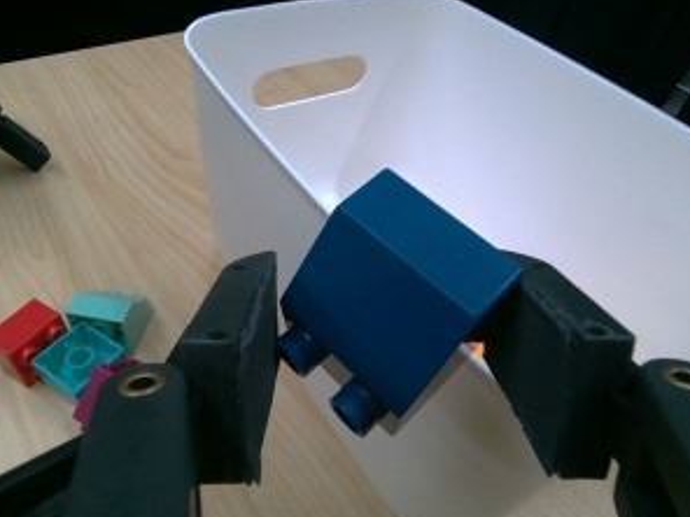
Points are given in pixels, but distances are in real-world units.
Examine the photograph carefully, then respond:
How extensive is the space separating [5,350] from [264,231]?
0.462 ft

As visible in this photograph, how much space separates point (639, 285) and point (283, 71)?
0.399 m

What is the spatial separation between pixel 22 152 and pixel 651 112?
39.9 cm

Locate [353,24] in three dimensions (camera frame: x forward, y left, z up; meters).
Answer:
(0.307, -0.005, 0.143)

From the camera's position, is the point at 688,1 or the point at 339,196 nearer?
the point at 339,196

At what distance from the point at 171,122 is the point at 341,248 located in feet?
1.310

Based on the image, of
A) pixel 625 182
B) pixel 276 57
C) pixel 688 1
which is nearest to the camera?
pixel 625 182

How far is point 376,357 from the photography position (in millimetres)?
89

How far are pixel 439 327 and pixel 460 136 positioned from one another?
0.928 feet

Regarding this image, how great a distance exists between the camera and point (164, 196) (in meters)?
0.375

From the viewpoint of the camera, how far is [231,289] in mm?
84

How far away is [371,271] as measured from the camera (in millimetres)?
87

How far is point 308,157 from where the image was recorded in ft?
1.173

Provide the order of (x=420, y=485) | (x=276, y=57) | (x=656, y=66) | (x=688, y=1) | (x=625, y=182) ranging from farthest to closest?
(x=656, y=66)
(x=688, y=1)
(x=276, y=57)
(x=625, y=182)
(x=420, y=485)

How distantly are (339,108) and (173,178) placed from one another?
142mm

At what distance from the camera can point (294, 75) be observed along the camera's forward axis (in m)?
0.523

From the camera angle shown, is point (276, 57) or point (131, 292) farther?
point (131, 292)

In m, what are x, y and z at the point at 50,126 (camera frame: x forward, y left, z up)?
(0.416, 0.245, 0.109)

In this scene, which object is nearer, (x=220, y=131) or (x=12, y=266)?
(x=220, y=131)

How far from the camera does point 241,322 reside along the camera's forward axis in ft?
0.243

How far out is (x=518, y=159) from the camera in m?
0.312

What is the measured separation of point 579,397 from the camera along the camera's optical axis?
0.236 ft

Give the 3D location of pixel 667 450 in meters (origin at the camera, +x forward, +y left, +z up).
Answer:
(0.057, -0.037, -0.022)
